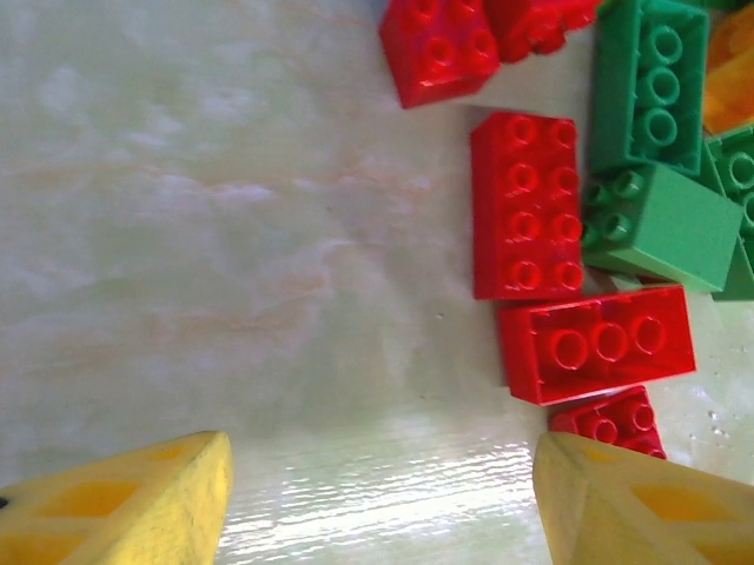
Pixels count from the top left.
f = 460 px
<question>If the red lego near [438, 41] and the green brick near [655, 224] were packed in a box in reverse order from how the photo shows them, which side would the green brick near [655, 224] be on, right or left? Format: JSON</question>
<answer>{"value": "left"}</answer>
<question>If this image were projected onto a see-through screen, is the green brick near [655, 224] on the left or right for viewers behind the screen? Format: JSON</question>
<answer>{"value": "left"}</answer>
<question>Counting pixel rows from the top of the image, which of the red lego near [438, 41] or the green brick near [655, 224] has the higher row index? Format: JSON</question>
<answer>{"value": "the green brick"}</answer>
